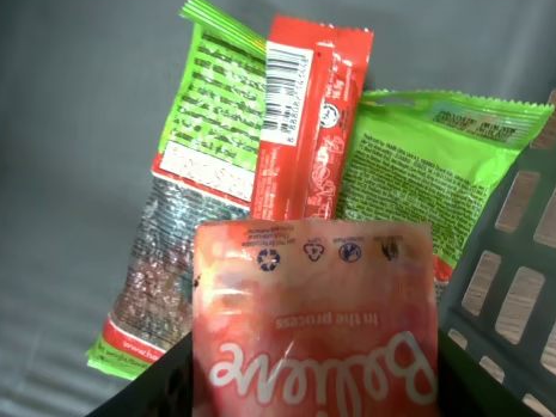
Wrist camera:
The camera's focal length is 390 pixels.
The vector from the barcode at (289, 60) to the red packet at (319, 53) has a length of 1 centimeter.
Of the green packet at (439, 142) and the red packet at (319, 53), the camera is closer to the red packet.
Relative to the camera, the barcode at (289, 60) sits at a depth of 13 centimeters.
